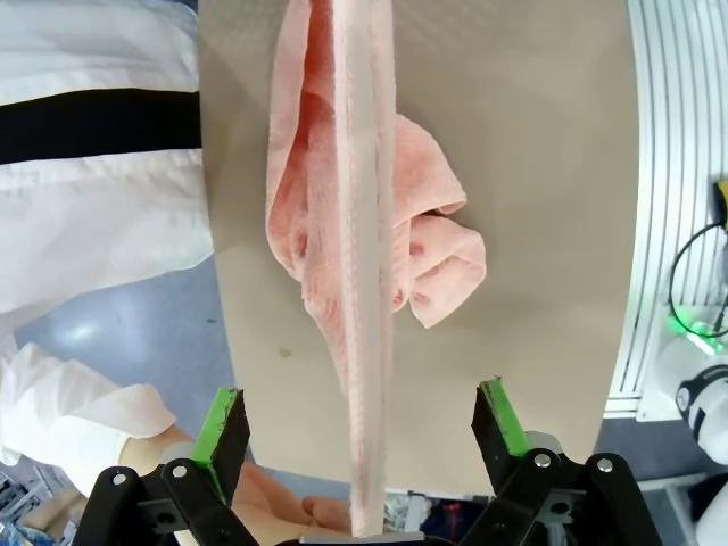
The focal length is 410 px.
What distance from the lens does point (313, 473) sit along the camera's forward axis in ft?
2.254

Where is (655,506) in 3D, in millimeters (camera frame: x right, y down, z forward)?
(1451, 1126, 1441)

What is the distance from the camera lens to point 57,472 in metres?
2.713

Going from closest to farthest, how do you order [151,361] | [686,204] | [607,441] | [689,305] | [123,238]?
1. [123,238]
2. [686,204]
3. [689,305]
4. [607,441]
5. [151,361]

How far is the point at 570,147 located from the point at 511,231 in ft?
0.429

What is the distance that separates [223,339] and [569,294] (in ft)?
5.093

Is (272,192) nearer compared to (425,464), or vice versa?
(272,192)

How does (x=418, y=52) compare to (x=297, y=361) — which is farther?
(x=297, y=361)

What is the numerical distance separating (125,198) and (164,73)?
0.613ft

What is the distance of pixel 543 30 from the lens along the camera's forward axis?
15.86 inches

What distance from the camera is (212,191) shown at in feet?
1.874

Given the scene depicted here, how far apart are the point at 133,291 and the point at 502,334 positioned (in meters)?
1.837

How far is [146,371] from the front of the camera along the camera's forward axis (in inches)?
76.94

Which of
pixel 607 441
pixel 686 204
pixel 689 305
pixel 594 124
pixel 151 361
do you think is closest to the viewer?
pixel 594 124

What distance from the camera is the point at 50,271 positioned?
0.360 meters

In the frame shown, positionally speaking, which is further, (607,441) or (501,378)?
(607,441)

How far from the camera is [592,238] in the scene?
0.465 metres

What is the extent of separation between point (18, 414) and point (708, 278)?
0.992 meters

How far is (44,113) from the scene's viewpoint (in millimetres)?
309

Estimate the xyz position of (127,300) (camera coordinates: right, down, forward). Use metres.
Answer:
(-1.181, 0.108, 1.846)

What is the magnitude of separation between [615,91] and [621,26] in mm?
91

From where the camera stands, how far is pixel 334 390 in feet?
2.033

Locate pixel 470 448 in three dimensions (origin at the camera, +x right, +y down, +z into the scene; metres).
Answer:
(0.169, 0.266, 0.596)
